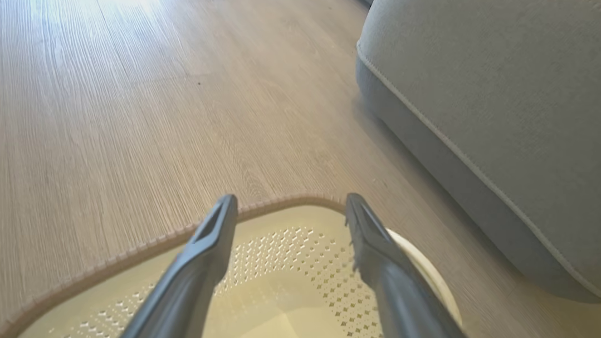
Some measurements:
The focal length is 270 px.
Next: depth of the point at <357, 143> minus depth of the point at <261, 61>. -8.4 cm.
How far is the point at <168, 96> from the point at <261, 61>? 23.1 cm.
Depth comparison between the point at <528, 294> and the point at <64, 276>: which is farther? The point at <528, 294>.
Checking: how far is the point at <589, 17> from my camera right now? 26.4 cm.
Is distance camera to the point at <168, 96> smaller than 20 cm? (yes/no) No.
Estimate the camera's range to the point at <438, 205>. 49.9 cm.
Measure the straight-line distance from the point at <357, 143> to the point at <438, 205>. 18.7 cm.
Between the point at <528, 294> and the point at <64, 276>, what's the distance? 66.6 cm.
